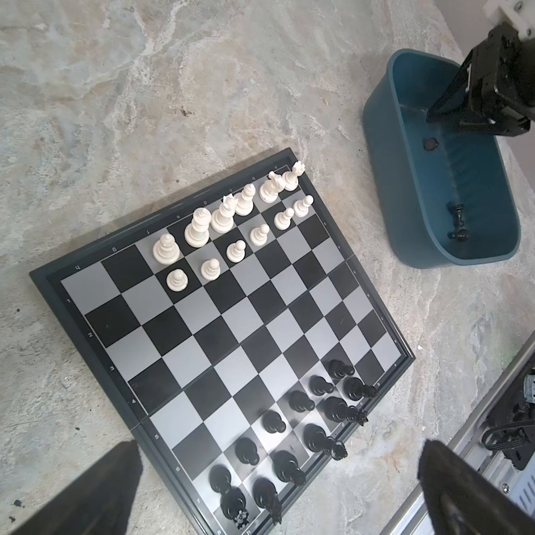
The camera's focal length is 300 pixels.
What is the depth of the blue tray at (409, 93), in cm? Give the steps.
Physical size ≈ 17.1 cm
Edge pixels: (373, 173), (497, 144)
Size in the image = √((497 - 373)² + (173 - 144)²) = 127 px
Distance = focal length · physical size / size in the image = 300 · 17.1 / 127 = 40.4 cm
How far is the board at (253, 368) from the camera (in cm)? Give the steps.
Physical size ≈ 25.1 cm
Edge pixels: (160, 210), (318, 478)
Size in the image = √((318 - 160)² + (478 - 210)²) = 311 px
Distance = focal length · physical size / size in the image = 300 · 25.1 / 311 = 24.2 cm
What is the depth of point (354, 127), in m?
0.386
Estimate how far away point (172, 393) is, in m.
0.228
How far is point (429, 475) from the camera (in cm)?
8.6
